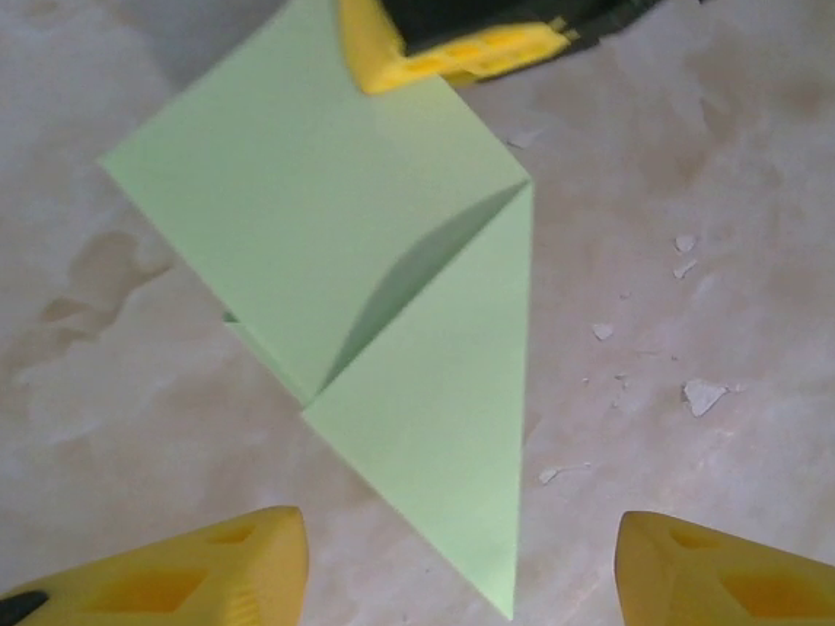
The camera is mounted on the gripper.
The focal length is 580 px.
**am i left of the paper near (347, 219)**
no

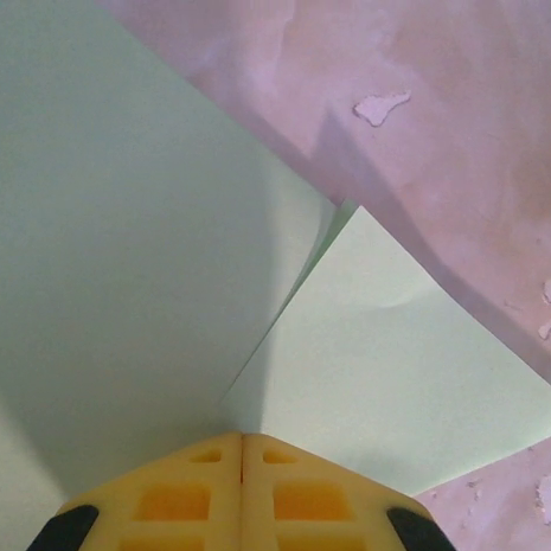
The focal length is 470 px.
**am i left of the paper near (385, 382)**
yes

